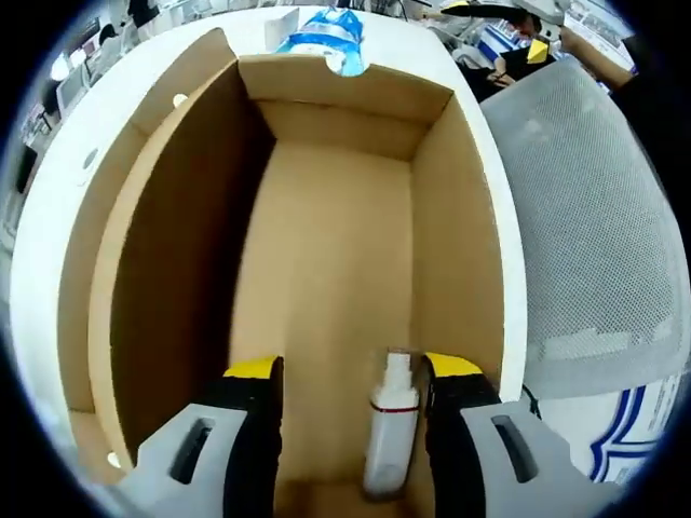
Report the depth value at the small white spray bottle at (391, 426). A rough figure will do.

About 11 centimetres

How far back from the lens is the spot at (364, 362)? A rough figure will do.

About 14 centimetres

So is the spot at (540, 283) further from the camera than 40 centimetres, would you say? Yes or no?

No

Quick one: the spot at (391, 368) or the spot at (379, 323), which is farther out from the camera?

The spot at (379, 323)

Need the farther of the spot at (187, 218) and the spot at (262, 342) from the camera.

The spot at (262, 342)

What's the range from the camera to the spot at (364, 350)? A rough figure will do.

About 15 centimetres

